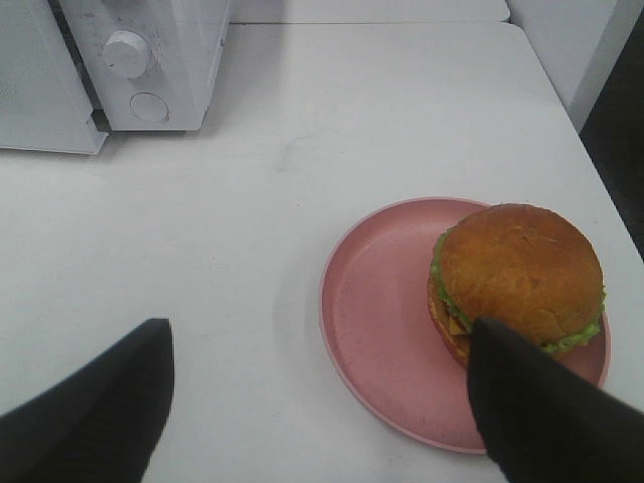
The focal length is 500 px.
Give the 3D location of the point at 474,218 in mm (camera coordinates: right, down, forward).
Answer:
(102, -2, 338)

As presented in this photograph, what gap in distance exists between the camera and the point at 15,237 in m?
0.449

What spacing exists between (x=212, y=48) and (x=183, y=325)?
0.323 meters

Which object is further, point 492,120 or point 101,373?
point 492,120

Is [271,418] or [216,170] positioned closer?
[271,418]

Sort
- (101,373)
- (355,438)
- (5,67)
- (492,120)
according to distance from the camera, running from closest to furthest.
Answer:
(101,373), (355,438), (5,67), (492,120)

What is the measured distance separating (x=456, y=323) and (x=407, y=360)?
5.1 cm

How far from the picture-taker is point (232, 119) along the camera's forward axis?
55.2 centimetres

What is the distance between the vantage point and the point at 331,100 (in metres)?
0.572

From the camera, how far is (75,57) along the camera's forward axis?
45.8 cm

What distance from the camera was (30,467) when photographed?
0.197 ft

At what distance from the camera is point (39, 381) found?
36.5 cm

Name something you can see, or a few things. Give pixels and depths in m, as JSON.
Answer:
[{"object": "round pink plate", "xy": [377, 303], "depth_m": 0.390}, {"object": "burger", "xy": [519, 272], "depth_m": 0.298}]

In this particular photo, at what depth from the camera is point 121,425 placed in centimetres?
8.7

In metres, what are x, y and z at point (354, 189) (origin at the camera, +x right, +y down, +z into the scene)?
(0.031, -0.032, 0.482)

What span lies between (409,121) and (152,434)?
0.488 metres

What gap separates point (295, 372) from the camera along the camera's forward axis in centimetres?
36.4

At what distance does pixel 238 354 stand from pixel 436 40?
0.479 meters
